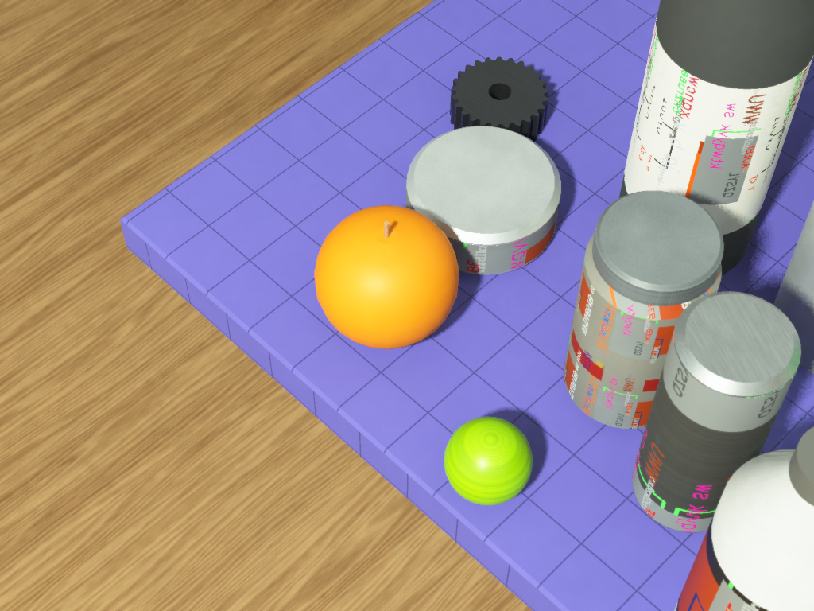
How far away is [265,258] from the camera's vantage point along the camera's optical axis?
77.0cm

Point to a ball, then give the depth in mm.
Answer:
[488,461], 652 mm

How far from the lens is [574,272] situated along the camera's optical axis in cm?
76.7

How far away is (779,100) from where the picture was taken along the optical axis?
0.654 metres

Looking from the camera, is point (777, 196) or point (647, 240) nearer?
point (647, 240)

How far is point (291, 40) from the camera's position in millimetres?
2209

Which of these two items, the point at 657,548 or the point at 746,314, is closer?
the point at 746,314

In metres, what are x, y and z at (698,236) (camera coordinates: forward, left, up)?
(0.626, -0.131, 0.031)

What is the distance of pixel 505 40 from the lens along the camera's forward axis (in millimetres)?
871

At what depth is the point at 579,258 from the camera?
2.534ft

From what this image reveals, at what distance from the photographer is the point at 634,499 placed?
27.02 inches

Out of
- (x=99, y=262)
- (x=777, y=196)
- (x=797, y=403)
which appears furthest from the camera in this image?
(x=99, y=262)

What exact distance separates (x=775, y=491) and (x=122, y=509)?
4.309 feet

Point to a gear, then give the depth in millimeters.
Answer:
(500, 97), 829 millimeters

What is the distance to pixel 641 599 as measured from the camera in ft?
2.152

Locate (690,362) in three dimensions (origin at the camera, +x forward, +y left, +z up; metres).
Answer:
(0.576, -0.117, -0.024)

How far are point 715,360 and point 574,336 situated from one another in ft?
0.385

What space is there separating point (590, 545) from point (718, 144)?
0.203m

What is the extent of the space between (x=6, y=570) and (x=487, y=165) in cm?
113.0
